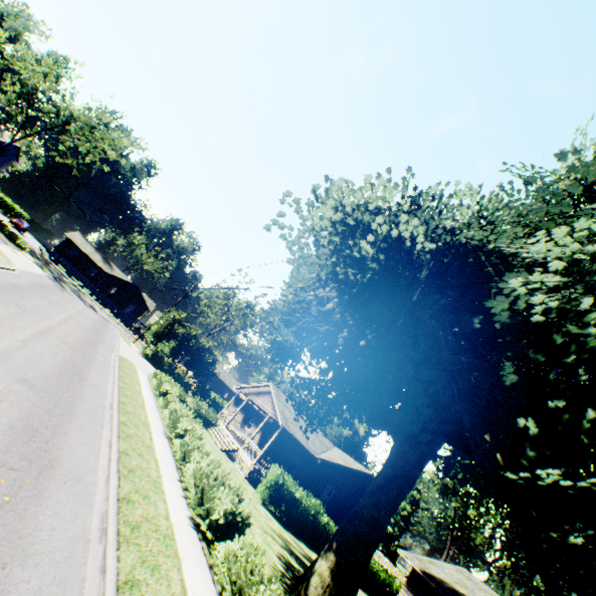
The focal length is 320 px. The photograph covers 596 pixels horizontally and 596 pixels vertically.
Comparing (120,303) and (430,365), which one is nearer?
(430,365)

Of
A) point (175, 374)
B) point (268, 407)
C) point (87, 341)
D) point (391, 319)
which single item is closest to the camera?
point (391, 319)

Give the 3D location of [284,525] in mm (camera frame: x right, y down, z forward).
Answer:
(-846, 14704, 21151)

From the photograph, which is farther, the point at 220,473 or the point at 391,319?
the point at 220,473

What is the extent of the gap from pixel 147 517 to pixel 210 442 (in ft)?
59.0

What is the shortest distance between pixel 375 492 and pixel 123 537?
9.48 metres

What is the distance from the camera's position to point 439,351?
10669 mm

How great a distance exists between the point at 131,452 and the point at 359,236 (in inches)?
430

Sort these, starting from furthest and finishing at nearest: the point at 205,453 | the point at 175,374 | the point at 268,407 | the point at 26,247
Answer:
the point at 175,374 > the point at 26,247 > the point at 268,407 > the point at 205,453

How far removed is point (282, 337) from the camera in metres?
16.2

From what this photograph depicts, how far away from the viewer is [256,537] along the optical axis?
14.4 meters

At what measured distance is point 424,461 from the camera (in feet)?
45.5

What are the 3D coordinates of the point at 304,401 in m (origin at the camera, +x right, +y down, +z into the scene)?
(0.32, 5.42, 17.01)

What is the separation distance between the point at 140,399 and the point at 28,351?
7779mm

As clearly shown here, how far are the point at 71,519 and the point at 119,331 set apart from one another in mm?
38905

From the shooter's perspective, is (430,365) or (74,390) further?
(74,390)

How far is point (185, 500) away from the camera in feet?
37.0

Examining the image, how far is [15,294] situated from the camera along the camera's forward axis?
659 inches

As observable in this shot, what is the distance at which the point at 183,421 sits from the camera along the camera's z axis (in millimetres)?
17078

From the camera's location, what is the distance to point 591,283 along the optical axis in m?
7.56

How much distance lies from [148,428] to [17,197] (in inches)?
3395

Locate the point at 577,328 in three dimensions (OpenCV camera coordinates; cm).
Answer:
(786, 84, 913)

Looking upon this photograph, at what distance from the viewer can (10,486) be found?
5.76 m
